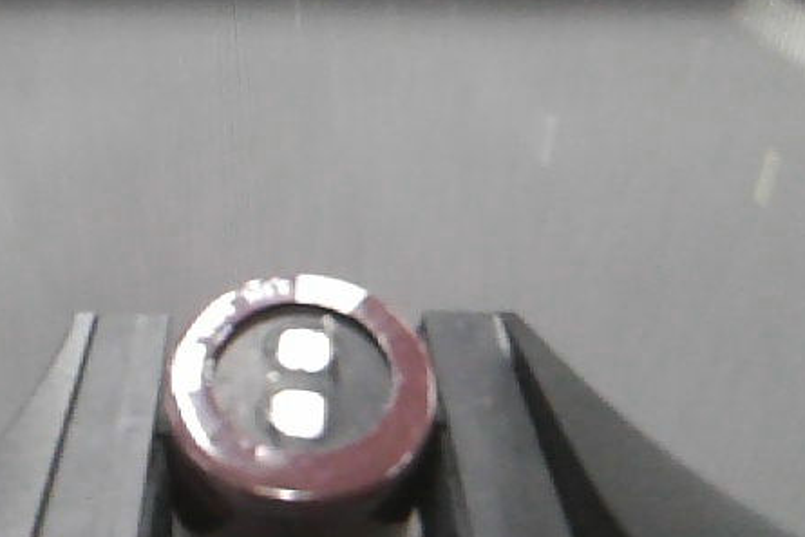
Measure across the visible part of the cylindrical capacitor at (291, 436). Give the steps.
Actual size ≈ 2.5 cm
Opposite edges: (172, 436), (427, 436)
Apparent size = 427 − 172 = 255 px
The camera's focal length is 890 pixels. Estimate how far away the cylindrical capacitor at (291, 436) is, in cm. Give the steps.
Distance from the camera = focal length × actual size ÷ apparent size = 890 × 2.5 ÷ 255 = 8.7 cm
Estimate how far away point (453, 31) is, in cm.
54.3
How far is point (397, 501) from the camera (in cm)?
8.9
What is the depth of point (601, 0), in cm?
59.0
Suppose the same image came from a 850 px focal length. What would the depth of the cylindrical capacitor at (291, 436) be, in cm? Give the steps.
Distance from the camera = focal length × actual size ÷ apparent size = 850 × 2.5 ÷ 255 = 8.3 cm
